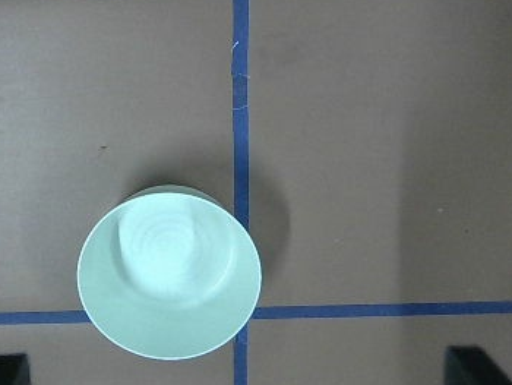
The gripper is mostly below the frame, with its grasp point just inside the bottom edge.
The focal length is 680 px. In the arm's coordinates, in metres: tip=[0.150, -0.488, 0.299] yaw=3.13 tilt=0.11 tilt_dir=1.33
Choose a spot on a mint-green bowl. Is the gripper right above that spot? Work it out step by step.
Mint-green bowl: at (168, 274)
Spot straight below the gripper: (213, 116)
Gap right in the image ≈ -0.033 m
Gap up in the image ≈ -0.116 m
Image right, in the arm's axes = (cos(yaw), sin(yaw)) = (cos(3.13), sin(3.13)) = (-1.000, 0.012)
Image up, in the arm's axes = (-sin(yaw), cos(yaw)) = (-0.012, -1.000)
Move = gap right × image right + gap up × image up = -0.033 × (-1.000, 0.012) + (-0.116) × (-0.012, -1.000) = (0.034, 0.116) m
New position = tip + move = (0.150, -0.488) + (0.034, 0.116) = (0.184, -0.372) m
Length of the move = √(0.034² + 0.116²) = 0.121 m
Lined up (within 0.02 m)? 0.121 ≥ 0.02, so no
